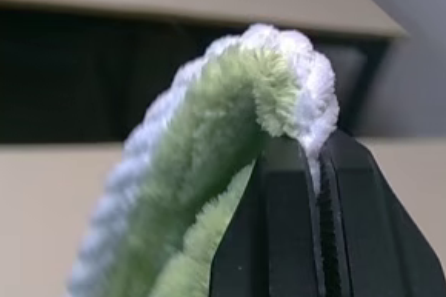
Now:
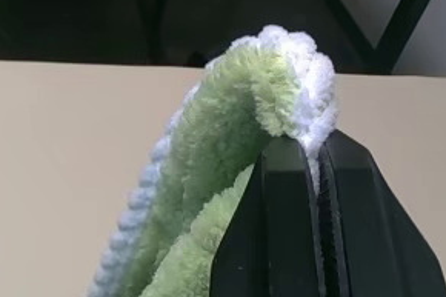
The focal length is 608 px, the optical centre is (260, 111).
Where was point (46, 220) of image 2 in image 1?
out of view
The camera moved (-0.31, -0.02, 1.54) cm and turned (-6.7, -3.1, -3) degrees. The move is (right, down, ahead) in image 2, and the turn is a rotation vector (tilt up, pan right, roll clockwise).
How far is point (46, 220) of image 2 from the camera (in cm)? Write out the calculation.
Same point in image 1: out of view, so can't triangulate
Depth by eye ~ 55.1 cm
